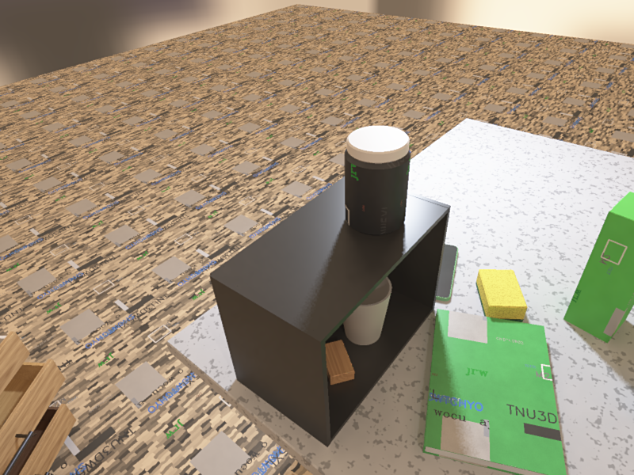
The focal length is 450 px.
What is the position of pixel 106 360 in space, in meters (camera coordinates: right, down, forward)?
(-0.695, 0.407, 1.482)

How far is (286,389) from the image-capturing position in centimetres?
56.2

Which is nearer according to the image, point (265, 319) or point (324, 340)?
point (324, 340)

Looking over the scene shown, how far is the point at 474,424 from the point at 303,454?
8.67 inches

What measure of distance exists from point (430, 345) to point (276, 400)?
9.98 inches

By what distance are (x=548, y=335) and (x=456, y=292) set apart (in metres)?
0.15

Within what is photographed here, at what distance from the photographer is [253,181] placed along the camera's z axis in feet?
7.75

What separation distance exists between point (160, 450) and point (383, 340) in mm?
865

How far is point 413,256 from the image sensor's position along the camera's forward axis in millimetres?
711

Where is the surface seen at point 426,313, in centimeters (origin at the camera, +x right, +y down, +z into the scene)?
(18.1, 12.4, 73.8)

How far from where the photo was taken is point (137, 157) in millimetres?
2645

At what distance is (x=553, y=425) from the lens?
0.57 m

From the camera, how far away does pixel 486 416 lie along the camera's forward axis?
1.904 ft

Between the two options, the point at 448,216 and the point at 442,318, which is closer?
the point at 448,216

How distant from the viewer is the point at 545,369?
63.1cm

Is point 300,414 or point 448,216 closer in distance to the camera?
point 300,414

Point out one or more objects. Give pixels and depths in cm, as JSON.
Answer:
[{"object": "block", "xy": [338, 362], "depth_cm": 64.6}, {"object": "box", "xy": [607, 276], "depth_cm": 63.5}, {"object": "jar", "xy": [376, 179], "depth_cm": 52.3}, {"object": "sponge", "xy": [501, 294], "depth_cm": 72.4}]

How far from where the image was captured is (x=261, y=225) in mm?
2047
